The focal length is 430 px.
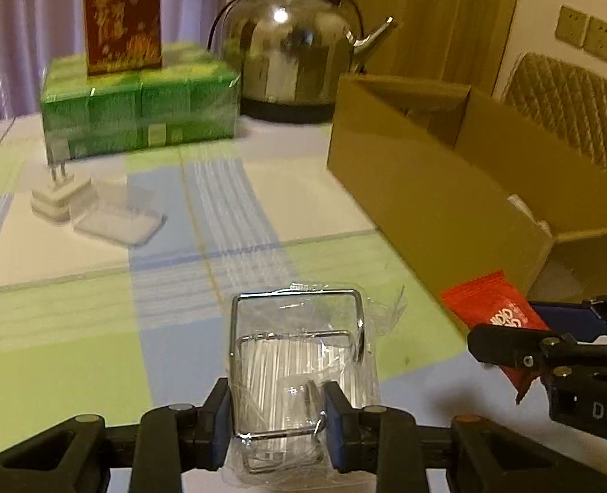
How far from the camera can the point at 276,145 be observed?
0.597 meters

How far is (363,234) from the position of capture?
1.466 feet

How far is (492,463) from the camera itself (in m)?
0.069

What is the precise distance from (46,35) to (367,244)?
1389 millimetres

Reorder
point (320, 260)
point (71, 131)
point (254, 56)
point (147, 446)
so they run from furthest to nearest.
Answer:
point (254, 56)
point (71, 131)
point (320, 260)
point (147, 446)

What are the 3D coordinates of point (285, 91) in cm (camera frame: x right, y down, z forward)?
(-2.7, -24.5, 64.9)

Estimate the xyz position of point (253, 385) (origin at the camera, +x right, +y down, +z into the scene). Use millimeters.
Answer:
(-18, 49, 148)

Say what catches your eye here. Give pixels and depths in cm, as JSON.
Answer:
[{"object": "tabletop", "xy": [58, 323], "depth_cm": 29.9}]

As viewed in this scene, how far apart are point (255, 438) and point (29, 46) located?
1.564 metres

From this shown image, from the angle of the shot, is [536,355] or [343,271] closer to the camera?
[536,355]

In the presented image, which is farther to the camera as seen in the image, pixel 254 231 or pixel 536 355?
pixel 254 231

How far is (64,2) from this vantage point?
1.128 m

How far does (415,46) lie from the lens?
85.4cm

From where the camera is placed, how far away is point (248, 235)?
421 mm

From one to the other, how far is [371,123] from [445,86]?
0.178 m

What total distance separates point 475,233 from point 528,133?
25.5 cm

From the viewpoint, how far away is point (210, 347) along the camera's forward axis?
0.305 metres

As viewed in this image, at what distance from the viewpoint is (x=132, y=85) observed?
19.10 inches
